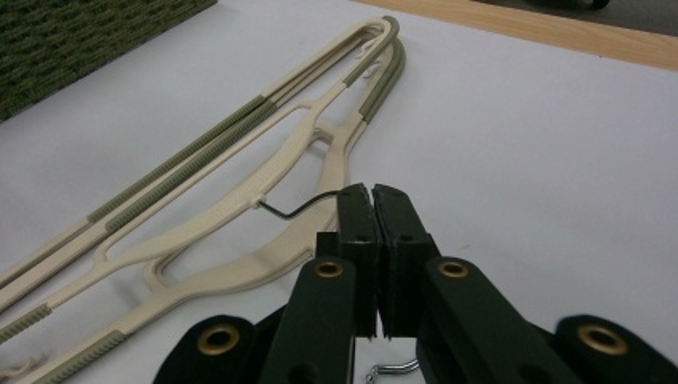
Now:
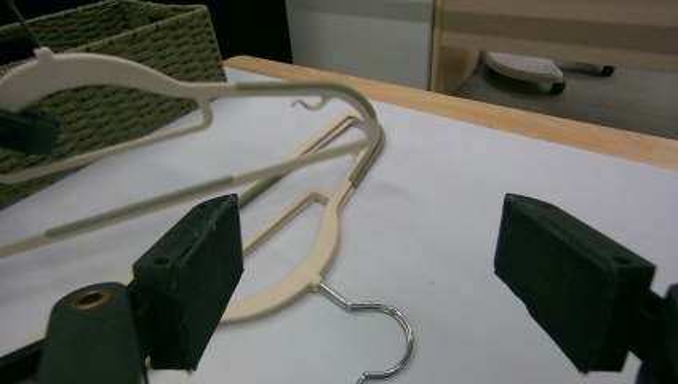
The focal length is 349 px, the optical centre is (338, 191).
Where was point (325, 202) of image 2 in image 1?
[329, 140]
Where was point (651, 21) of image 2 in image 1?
out of view
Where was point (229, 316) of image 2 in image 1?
[210, 286]
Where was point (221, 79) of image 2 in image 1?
out of view
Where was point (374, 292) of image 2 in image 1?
hidden
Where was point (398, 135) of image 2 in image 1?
[422, 53]
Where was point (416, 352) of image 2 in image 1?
hidden
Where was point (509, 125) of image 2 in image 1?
[562, 40]
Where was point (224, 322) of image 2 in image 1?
[204, 293]
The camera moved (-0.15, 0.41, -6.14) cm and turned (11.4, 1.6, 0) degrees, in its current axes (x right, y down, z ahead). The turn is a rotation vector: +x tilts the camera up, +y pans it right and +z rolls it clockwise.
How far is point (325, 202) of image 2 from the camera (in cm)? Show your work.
Same point in image 1: (329, 140)
Lens distortion: small
With the camera's turn undone = (329, 140) rotated by (-11.4, -1.6, 0) degrees = (319, 210)
Parallax in y = 210 − 202 = 8 px, too small to triangulate
Estimated depth ≈ 32.0 cm
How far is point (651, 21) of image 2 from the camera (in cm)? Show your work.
Same point in image 1: out of view, so can't triangulate
Estimated depth ≈ 101.0 cm
